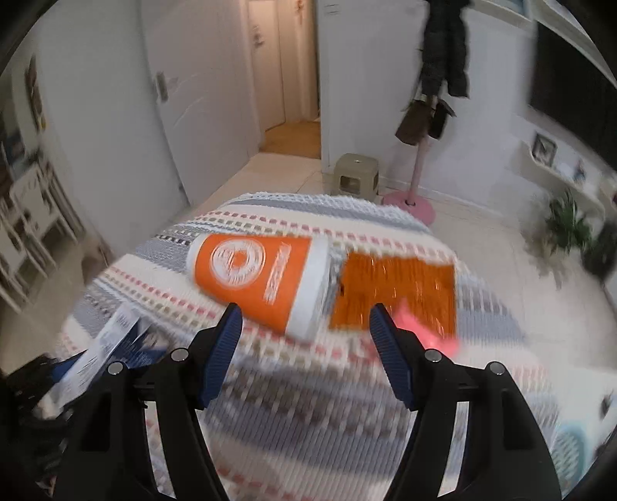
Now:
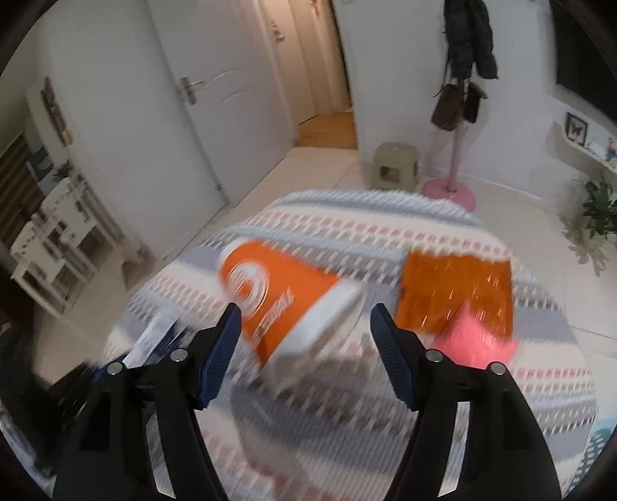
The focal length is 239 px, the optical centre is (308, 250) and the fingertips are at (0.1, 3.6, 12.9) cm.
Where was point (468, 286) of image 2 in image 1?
[409, 287]
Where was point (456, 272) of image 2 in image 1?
[397, 273]
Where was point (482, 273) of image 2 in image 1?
[424, 275]
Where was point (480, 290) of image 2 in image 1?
[422, 291]
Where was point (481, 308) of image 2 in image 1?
[422, 308]
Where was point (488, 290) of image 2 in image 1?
[430, 292]
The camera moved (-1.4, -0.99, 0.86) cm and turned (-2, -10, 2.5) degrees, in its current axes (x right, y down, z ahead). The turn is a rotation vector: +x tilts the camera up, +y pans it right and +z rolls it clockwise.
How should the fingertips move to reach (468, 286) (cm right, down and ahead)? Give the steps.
In image 1: (409, 287)
Lens distortion: too large to triangulate
Depth ≈ 16.6 cm
Right of the camera ≈ 13.5 cm
Down from the camera ≈ 3.1 cm
From the fingertips = (right, down, depth) - fingertips = (13.5, 3.1, 16.6) - (0.1, 3.6, 12.9) = (13.4, -0.5, 3.7) cm
Between the fingers? no
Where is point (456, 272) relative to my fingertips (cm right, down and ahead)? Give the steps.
In image 1: (397, 273)
Lens distortion: too large to triangulate
Depth ≈ 17.8 cm
Right of the camera ≈ 12.9 cm
Down from the camera ≈ 1.9 cm
From the fingertips = (right, down, depth) - fingertips = (12.9, 1.9, 17.8) - (0.1, 3.6, 12.9) = (12.8, -1.7, 4.9) cm
Between the fingers? no
